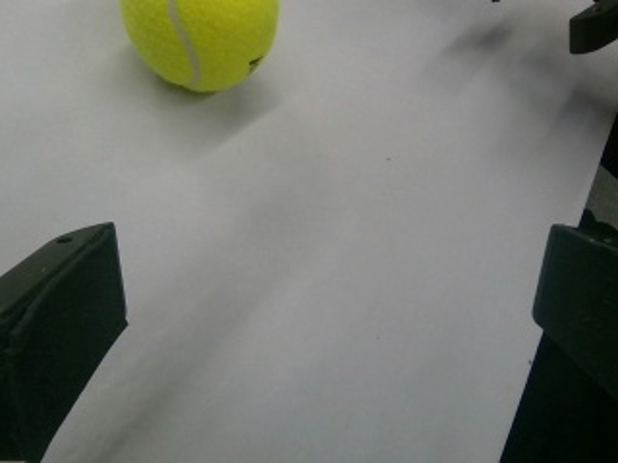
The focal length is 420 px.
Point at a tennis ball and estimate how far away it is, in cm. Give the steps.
Location: (203, 39)
Opposite edges: (136, 46), (269, 46)
Size in the image = 269 - 136 = 133 px
Physical size ~ 5.4 cm
Depth = focal length * physical size / size in the image = 420 * 5.4 / 133 = 17.1 cm
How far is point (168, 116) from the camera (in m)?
0.190
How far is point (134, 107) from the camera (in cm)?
18.6
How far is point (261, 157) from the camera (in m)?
0.197
